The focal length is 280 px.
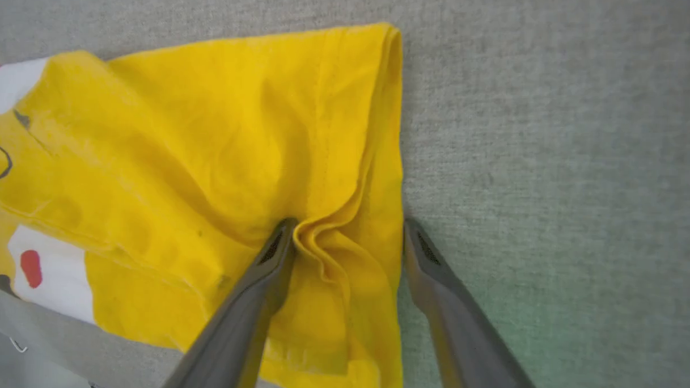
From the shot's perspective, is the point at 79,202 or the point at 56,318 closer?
the point at 79,202

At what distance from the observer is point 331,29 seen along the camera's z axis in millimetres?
83

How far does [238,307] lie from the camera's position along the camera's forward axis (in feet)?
0.226

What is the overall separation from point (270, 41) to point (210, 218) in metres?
0.063

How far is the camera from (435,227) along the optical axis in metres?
0.088

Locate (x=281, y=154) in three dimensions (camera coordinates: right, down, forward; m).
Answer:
(-0.020, -0.013, 0.088)

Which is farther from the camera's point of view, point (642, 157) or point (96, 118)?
point (96, 118)

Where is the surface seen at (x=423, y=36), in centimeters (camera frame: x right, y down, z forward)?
(2.3, -4.7, 8.1)

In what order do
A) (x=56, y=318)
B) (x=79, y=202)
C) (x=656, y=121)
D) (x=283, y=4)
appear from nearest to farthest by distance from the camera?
(x=656, y=121) < (x=283, y=4) < (x=79, y=202) < (x=56, y=318)

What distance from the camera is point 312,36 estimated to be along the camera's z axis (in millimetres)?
84

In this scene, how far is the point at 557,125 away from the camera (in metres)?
0.073

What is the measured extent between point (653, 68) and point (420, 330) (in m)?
0.101

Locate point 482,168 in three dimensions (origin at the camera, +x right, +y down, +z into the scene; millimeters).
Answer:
(40, -7, 80)

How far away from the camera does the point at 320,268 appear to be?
0.092 m

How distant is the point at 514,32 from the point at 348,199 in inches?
2.63

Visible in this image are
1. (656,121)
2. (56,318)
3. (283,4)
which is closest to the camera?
(656,121)

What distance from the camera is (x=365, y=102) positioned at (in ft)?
0.269

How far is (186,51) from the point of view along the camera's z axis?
9.9 centimetres

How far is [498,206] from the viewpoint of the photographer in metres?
0.080

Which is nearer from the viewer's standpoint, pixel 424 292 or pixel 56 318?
pixel 424 292

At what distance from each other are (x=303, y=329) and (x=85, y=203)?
108mm

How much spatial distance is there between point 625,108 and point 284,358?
13.0 centimetres

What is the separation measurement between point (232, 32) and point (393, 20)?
5.9 centimetres
